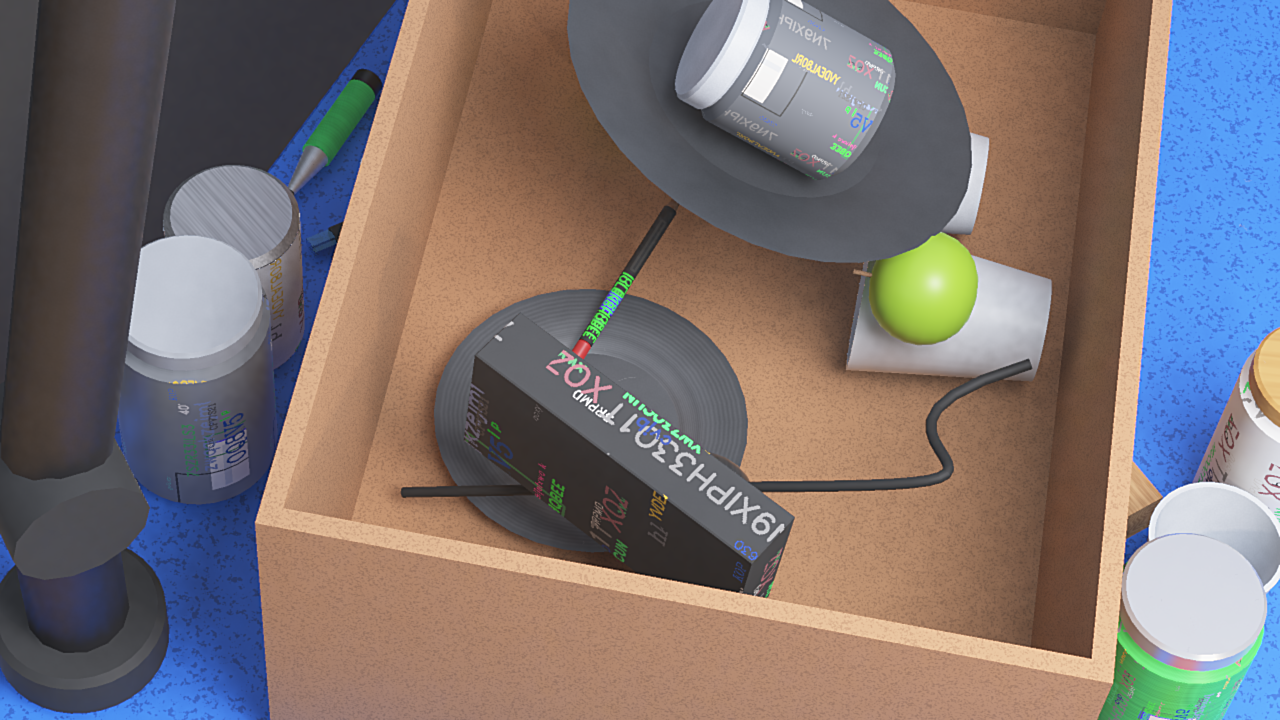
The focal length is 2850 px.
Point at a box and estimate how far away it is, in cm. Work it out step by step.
Pixel: (619, 467)
Opposite edges: (474, 364), (771, 586)
Apparent size = sqrt((771 - 474)**2 + (586 - 364)**2) = 371 px
True size ~ 19.0 cm
Depth = focal length * true size / apparent size = 2850 * 19.0 / 371 = 146.0 cm
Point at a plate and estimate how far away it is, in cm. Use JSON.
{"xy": [751, 181], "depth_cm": 152.6}
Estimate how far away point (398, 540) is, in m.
1.314
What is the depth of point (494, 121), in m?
1.737
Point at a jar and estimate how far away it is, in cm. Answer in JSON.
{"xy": [1184, 630], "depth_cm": 140.3}
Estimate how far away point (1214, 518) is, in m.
1.553
